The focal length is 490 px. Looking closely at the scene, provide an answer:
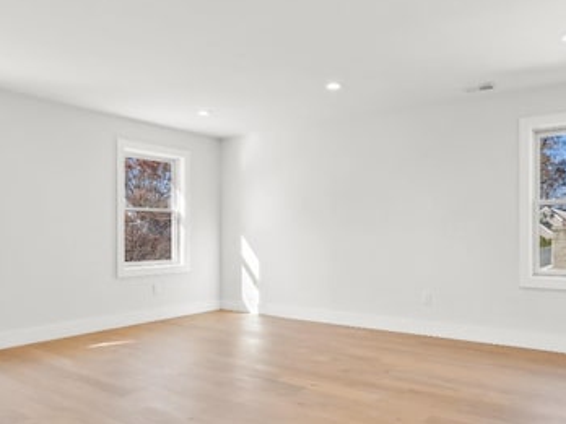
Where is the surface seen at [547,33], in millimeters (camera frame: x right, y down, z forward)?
(1805, -1210, 3312)

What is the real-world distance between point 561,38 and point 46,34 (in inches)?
140

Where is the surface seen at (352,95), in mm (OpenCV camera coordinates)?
(701, -1152, 4913)

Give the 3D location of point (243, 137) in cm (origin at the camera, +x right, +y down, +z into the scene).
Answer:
(-53, -101, 684)

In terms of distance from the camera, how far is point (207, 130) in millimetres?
6574

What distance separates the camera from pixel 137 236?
20.0ft

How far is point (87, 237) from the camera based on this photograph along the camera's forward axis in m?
5.46

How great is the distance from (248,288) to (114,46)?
3.79m

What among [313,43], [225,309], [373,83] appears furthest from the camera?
[225,309]

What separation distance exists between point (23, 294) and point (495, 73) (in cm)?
484

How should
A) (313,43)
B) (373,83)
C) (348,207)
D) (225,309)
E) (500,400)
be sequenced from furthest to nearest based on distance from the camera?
(225,309) > (348,207) > (373,83) > (313,43) > (500,400)

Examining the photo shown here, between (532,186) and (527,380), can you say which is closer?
(527,380)

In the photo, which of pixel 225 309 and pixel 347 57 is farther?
pixel 225 309

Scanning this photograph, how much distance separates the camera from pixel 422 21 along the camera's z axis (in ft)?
10.5

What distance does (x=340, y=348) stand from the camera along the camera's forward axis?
14.9 feet

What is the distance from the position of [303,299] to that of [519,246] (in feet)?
8.72

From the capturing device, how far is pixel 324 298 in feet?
19.4

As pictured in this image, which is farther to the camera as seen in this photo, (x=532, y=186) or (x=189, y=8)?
(x=532, y=186)

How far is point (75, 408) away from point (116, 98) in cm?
314

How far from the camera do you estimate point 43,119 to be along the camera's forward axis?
5139 millimetres

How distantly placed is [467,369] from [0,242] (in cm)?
436

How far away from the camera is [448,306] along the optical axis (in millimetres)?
4933

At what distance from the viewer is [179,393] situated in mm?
3297
